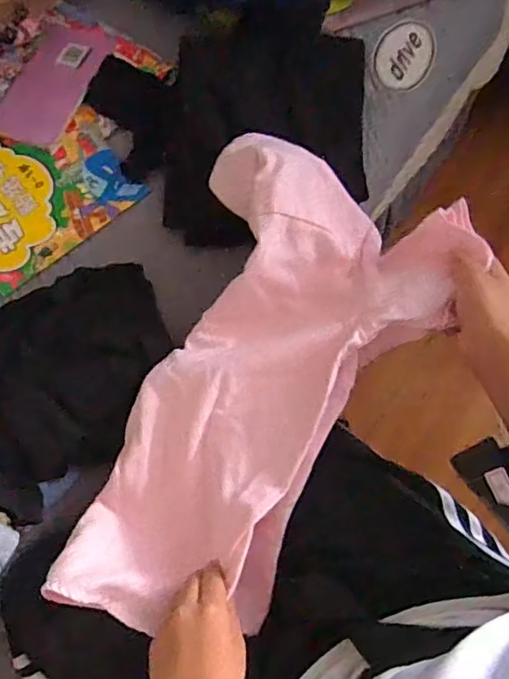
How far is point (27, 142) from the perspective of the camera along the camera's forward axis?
0.63 meters

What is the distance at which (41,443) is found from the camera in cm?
46.3

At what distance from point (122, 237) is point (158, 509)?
290 mm

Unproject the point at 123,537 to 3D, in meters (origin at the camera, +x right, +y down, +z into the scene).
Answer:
(-0.106, 0.161, 0.451)

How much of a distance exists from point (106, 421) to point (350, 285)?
9.53 inches

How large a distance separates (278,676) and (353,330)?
0.26 metres

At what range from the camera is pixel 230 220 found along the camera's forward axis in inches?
21.65

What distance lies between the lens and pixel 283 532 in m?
0.42

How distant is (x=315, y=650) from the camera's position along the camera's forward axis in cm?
39.4

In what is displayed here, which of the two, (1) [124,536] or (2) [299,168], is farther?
(2) [299,168]

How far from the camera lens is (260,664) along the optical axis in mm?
400

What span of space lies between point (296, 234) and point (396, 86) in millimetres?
304

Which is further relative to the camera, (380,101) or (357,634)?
(380,101)

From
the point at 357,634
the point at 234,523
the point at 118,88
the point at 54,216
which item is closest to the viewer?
the point at 357,634

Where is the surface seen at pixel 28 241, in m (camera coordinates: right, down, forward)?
(-0.232, -0.100, 0.585)

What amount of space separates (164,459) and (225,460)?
0.175ft

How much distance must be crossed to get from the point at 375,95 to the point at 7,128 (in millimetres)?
410

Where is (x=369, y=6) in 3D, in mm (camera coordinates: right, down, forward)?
(132, -383, 683)

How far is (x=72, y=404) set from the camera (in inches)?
18.64

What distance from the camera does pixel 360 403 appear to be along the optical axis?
0.95 meters

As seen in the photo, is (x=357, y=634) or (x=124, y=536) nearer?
(x=357, y=634)

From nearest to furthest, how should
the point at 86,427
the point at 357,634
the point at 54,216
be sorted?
the point at 357,634 → the point at 86,427 → the point at 54,216

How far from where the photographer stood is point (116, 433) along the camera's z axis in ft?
1.58
